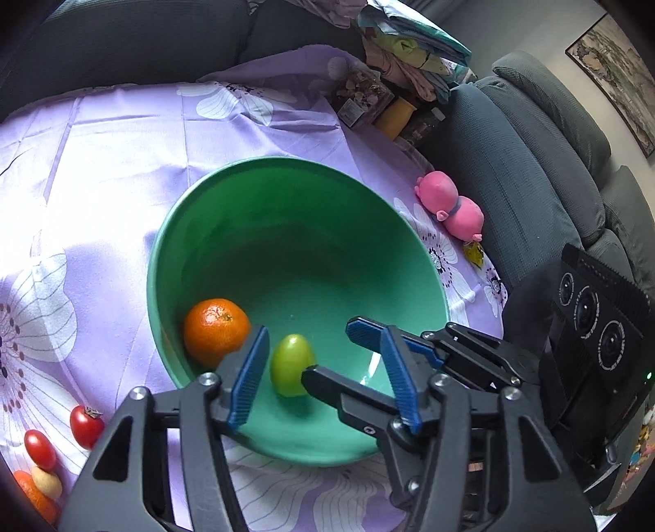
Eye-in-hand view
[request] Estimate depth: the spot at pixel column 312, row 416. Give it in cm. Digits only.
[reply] 15.3
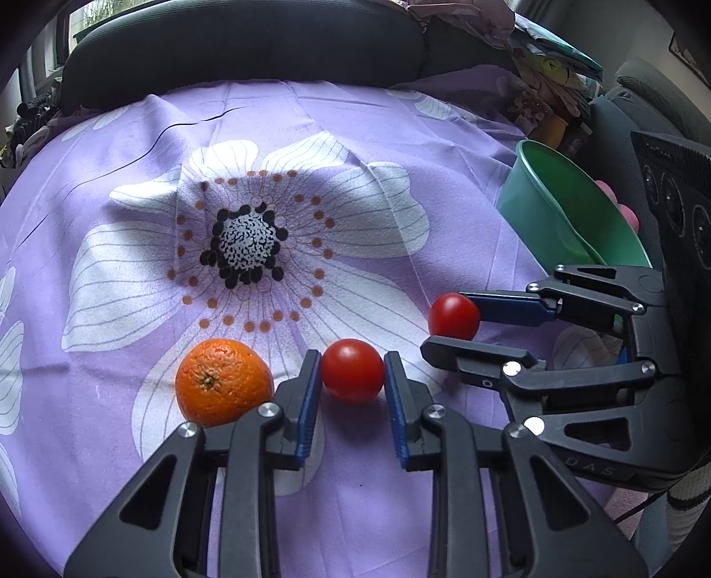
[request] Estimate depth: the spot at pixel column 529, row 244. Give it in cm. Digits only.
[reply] 16.9
